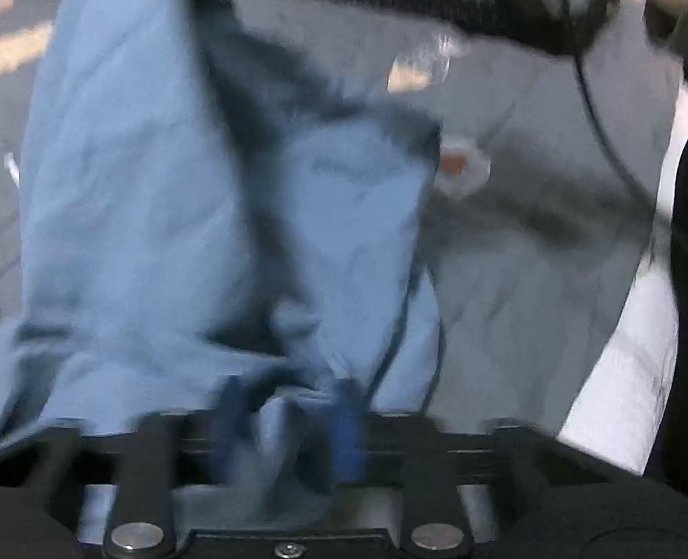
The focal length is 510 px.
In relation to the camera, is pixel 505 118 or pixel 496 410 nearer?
pixel 496 410

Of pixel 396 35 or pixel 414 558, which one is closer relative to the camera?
pixel 414 558

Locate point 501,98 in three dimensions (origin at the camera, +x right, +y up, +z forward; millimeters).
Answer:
(160, 178, 476)

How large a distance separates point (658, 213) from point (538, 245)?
0.136 metres

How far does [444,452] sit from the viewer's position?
0.092m

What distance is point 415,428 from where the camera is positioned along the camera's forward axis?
105 millimetres

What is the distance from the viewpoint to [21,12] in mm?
858

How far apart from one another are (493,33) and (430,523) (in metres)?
0.622

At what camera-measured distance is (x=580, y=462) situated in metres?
0.084

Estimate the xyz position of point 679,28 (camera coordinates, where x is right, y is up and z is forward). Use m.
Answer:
(0.184, 0.131, 0.208)

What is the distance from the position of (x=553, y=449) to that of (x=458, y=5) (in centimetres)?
60.9

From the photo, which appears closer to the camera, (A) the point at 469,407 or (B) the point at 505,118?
(A) the point at 469,407

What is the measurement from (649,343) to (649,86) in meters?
0.379

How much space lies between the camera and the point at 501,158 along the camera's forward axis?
0.413 meters

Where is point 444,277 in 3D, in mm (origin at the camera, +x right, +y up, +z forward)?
(66, 1, 335)

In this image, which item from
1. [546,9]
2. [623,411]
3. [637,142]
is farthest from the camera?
[637,142]

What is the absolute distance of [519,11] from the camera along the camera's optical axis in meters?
0.201

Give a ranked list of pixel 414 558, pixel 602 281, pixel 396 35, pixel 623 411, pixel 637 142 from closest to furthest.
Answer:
1. pixel 414 558
2. pixel 623 411
3. pixel 602 281
4. pixel 637 142
5. pixel 396 35

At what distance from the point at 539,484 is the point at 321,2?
2.385ft

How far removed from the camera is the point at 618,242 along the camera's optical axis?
35.5 centimetres

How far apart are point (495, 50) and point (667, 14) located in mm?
355

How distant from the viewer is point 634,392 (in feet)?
0.933

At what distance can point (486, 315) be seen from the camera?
1.040 ft
